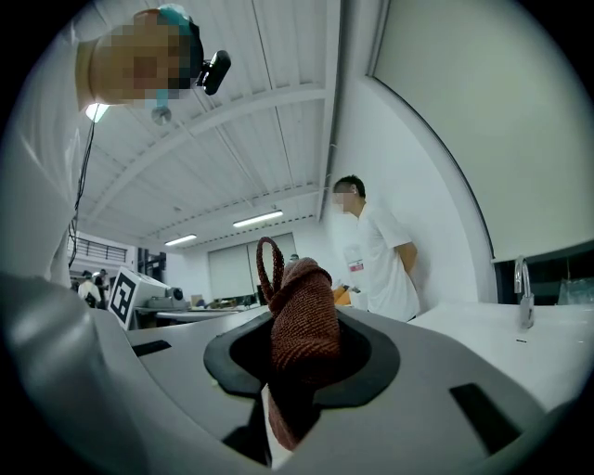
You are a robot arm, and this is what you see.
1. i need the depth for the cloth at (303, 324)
0.07 m.
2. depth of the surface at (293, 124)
1.49 m.
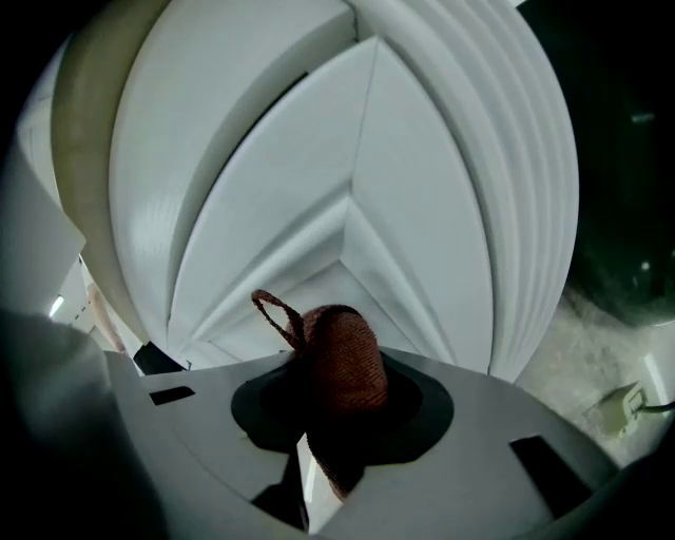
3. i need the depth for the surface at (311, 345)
0.08 m.
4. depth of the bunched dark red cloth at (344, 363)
0.07 m.
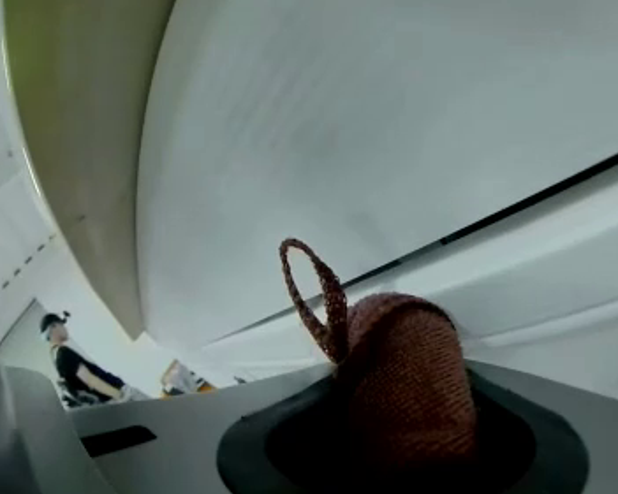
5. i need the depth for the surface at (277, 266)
0.11 m.
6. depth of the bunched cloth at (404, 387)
0.07 m.
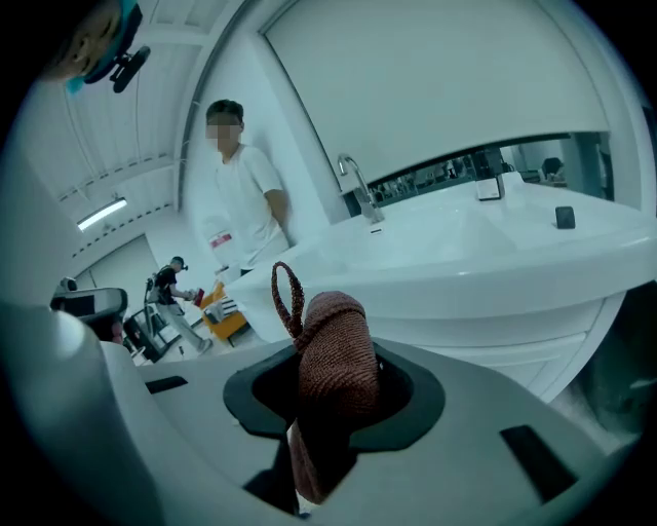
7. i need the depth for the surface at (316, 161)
0.75 m.
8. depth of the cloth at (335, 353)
0.07 m.
